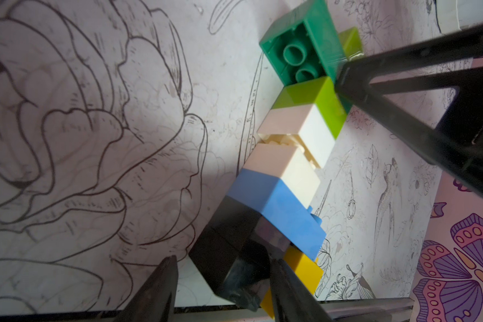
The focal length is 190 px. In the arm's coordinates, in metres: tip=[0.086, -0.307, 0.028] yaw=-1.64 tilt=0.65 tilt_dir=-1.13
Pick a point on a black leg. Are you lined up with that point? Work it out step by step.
Black leg: pixel (225, 239)
Where the gripper would land, going straight down: (224, 269)
Offset right in the image ≈ 0.002 m
Offset up in the image ≈ 0.013 m
Image right, in the arm's axes = (cos(yaw), sin(yaw)) = (cos(-1.64), sin(-1.64)) = (-0.069, -0.998)
Image up, in the arm's axes = (-sin(yaw), cos(yaw)) = (0.998, -0.069)
Move = offset right · image right + offset up · image up = 0.002 · (-0.069, -0.998) + 0.013 · (0.998, -0.069) = (0.013, -0.003) m
Goal = tip + move = (0.086, -0.307) + (0.013, -0.003) = (0.099, -0.310) m
Distance to move = √(0.013² + (-0.003)²) = 0.013 m
Lined up (within 0.02 m)? 0.013 < 0.02, so yes
